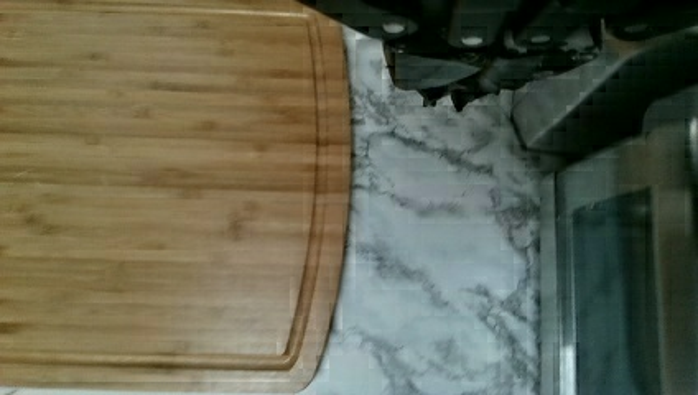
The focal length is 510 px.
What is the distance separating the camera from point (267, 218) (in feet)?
1.19

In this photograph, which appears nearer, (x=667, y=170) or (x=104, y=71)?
(x=667, y=170)

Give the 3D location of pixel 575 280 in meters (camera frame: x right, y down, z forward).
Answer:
(0.142, 0.057, 0.332)

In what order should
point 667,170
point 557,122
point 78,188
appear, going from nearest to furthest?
1. point 667,170
2. point 557,122
3. point 78,188

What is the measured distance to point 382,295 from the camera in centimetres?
37.1

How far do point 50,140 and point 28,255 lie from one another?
3.27 inches

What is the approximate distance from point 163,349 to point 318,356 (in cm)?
10.3

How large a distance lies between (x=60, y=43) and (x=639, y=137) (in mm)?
399

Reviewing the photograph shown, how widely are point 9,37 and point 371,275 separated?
1.077 ft

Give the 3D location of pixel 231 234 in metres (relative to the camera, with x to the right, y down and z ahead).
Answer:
(-0.089, 0.030, 0.358)

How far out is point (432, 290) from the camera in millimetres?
374

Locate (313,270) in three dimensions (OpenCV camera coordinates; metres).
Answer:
(-0.031, 0.055, 0.356)

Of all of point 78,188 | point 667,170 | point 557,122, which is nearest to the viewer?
point 667,170

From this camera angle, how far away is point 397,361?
1.188ft

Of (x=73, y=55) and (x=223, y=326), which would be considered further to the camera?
(x=73, y=55)

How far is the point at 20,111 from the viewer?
372mm

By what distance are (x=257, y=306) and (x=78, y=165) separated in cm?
16.4

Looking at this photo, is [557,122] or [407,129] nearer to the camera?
[557,122]

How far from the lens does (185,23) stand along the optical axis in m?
0.39

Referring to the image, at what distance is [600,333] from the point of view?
1.075 feet

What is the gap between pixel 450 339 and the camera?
367mm

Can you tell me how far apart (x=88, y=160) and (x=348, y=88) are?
0.20 meters

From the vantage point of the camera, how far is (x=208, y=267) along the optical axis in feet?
1.16
